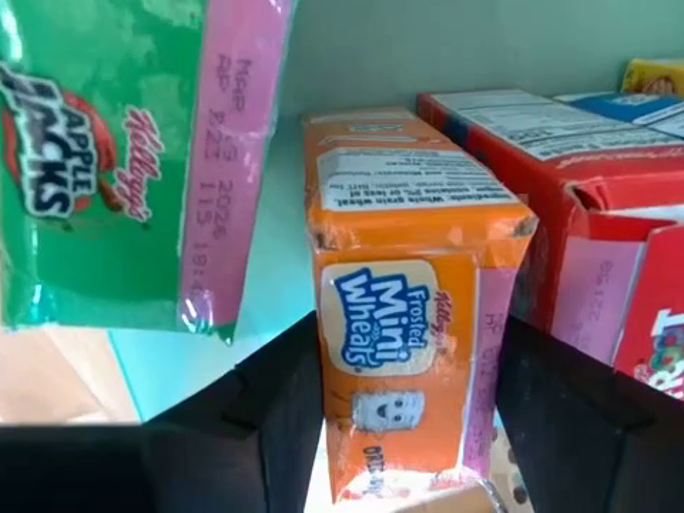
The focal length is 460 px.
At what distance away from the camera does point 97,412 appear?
0.818 feet

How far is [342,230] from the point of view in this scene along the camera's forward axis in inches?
2.89

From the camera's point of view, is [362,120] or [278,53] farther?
[362,120]

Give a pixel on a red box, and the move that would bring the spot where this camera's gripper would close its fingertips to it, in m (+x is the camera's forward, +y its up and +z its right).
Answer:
(629, 228), offset (-0.029, 0.023, 0.034)

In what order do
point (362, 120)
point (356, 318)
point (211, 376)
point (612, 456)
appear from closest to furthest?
point (612, 456)
point (356, 318)
point (362, 120)
point (211, 376)

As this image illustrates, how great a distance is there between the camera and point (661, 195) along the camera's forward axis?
0.08 metres

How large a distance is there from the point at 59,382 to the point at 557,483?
24.3 cm

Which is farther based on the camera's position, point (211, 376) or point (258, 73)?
point (211, 376)

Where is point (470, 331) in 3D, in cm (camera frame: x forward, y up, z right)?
(8.3, -1.4, 2.4)

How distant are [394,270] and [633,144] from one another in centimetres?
6.3

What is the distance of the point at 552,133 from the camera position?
11.1cm

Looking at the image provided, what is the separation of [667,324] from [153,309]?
0.10 m

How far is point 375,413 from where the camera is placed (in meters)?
0.09

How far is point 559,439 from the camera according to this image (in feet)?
0.24

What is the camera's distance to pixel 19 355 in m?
0.23

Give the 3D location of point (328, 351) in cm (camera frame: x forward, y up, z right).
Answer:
(8.4, -1.7, -0.2)

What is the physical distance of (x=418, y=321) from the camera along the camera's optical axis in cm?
8.1

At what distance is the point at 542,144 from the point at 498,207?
38 millimetres
